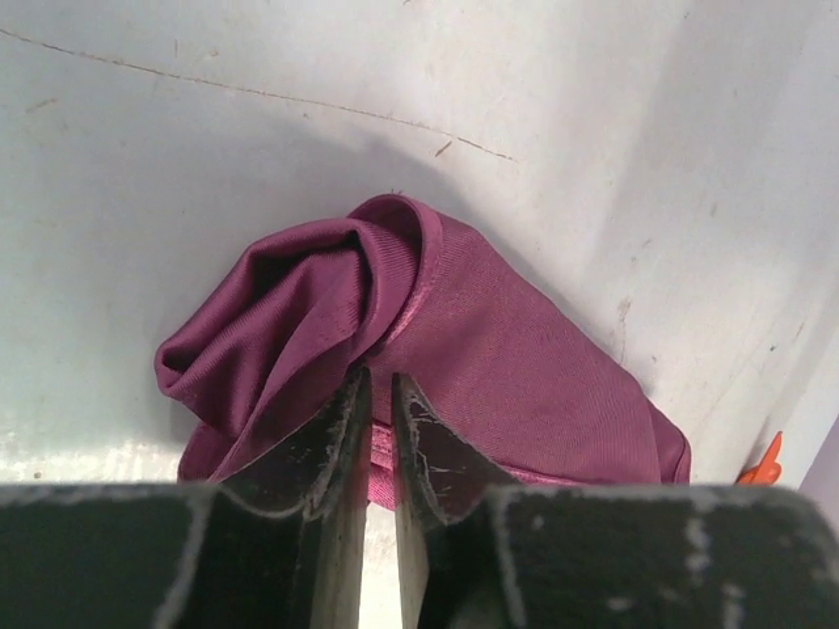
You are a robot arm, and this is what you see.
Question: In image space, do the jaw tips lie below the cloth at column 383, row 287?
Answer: Yes

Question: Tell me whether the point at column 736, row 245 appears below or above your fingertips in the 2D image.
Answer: Above

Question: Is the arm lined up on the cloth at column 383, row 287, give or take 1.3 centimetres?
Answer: No

